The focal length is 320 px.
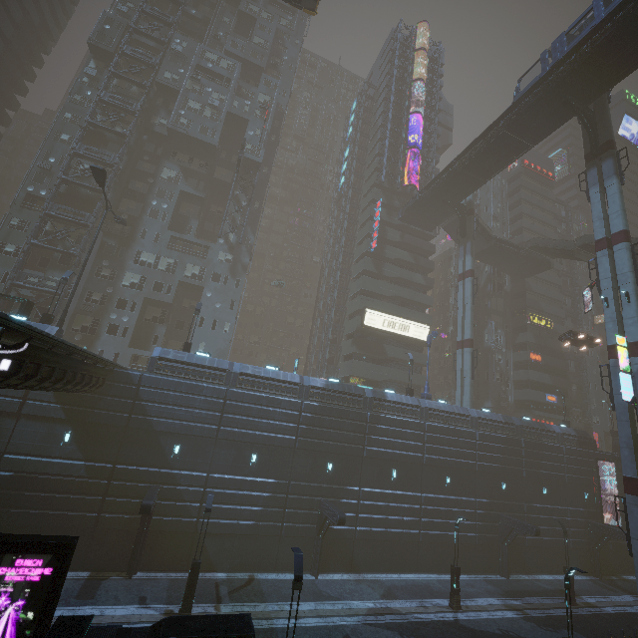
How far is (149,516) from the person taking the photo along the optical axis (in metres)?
20.0

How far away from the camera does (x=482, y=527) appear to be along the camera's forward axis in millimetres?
28938

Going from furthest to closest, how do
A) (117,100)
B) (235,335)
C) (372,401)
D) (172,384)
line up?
1. (235,335)
2. (117,100)
3. (372,401)
4. (172,384)

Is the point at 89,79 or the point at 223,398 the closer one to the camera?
the point at 223,398

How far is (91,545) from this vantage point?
64.3 ft

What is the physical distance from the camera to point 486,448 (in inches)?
1224

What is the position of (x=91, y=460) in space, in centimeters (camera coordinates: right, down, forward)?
(-1482, 918, 2075)

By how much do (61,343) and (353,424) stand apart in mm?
20940

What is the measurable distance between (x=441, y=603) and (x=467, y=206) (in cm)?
4246

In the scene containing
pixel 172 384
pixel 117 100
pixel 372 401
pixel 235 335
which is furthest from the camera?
pixel 235 335

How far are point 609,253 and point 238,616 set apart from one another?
3367 centimetres

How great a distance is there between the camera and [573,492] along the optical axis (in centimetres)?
3384

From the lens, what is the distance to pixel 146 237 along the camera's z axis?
126 feet

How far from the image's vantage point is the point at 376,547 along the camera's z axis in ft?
83.6

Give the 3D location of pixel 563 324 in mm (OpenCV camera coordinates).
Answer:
(42315, 948, 55156)

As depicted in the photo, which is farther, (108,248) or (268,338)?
(268,338)

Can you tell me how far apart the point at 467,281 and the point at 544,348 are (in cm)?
2345

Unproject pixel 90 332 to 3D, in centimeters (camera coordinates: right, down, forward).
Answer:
(-2463, 145, 3434)

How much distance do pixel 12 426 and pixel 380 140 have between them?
187 ft

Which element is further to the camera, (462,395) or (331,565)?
(462,395)

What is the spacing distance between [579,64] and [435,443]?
3400cm

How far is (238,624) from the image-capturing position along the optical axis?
1082 cm

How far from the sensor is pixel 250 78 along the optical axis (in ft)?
164
